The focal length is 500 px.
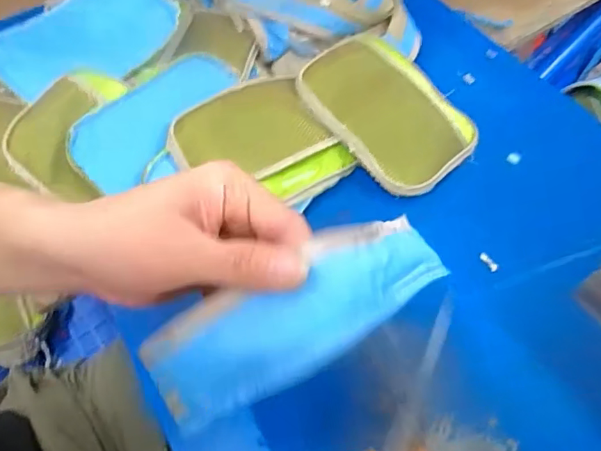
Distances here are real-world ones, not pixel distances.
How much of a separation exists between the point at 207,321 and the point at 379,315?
3.36 inches

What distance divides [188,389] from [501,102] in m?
0.515

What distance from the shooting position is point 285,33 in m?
0.601

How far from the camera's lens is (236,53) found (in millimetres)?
615

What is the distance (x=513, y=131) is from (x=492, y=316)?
0.234 m

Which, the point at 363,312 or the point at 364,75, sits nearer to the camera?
the point at 363,312

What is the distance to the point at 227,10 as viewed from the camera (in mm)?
624

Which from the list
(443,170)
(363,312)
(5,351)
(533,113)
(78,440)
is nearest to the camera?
(363,312)

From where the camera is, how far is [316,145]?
519 millimetres

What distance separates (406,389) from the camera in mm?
260

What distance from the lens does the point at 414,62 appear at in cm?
61.4

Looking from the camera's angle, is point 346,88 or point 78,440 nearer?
point 78,440

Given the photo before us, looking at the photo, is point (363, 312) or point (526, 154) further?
point (526, 154)

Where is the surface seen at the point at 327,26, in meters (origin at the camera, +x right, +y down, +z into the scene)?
(0.033, -0.240, 0.599)

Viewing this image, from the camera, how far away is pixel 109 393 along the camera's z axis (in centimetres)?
49.4

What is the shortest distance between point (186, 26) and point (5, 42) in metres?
0.202

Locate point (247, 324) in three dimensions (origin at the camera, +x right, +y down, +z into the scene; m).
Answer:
(-0.025, 0.046, 0.234)

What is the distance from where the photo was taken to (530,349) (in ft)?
1.527

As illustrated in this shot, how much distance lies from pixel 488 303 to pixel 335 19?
37.0 cm

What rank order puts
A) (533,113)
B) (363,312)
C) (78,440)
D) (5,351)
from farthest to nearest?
(5,351)
(533,113)
(78,440)
(363,312)

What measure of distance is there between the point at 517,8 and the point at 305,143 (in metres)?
0.446

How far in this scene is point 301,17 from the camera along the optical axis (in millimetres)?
598

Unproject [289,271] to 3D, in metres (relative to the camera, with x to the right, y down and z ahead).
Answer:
(-0.005, 0.021, 0.228)
